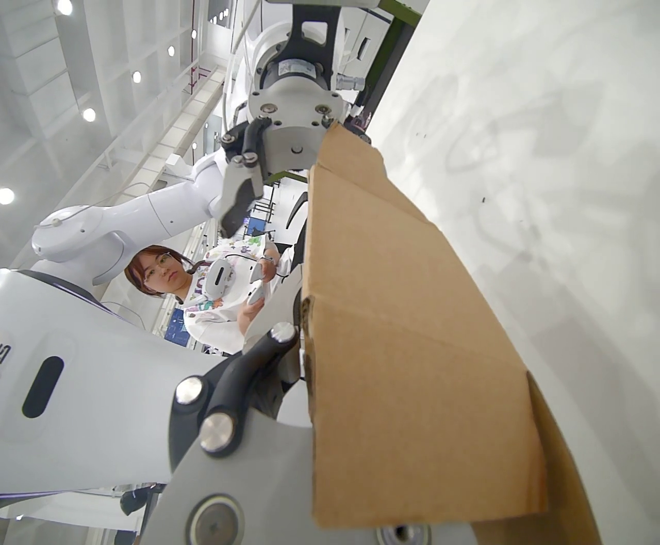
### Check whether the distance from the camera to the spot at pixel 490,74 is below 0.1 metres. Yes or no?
no

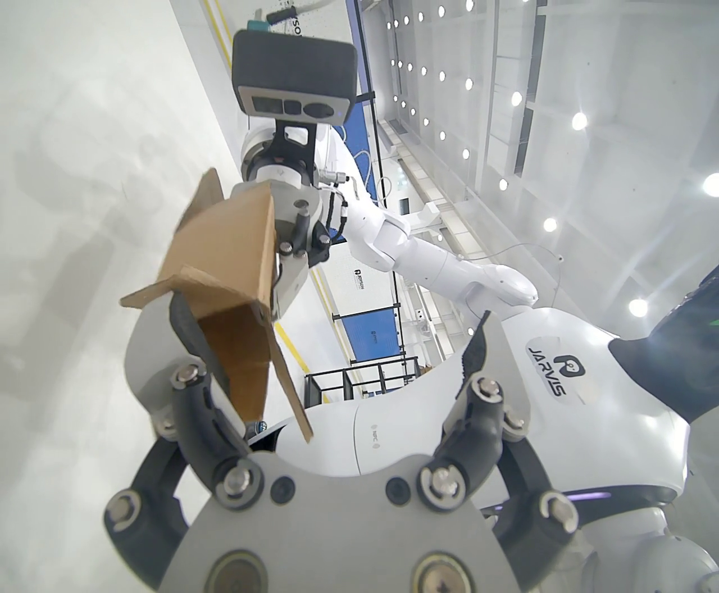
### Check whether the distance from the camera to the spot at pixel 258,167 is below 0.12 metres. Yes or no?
no

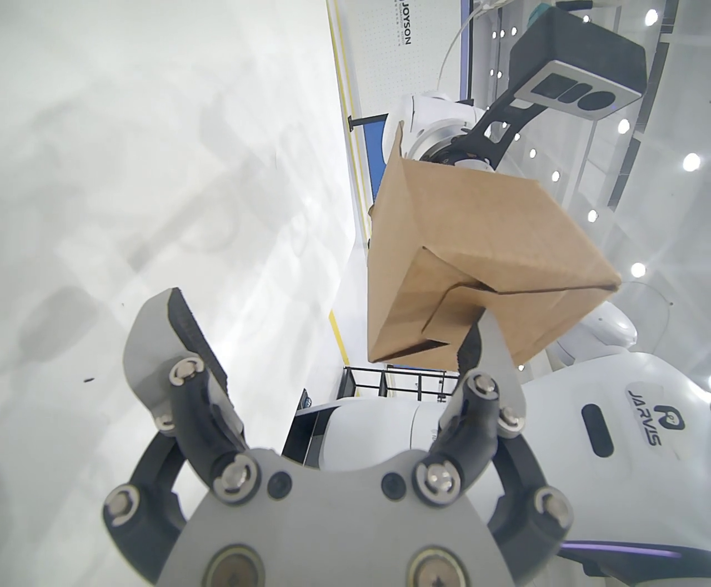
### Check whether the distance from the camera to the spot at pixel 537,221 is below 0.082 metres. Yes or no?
no

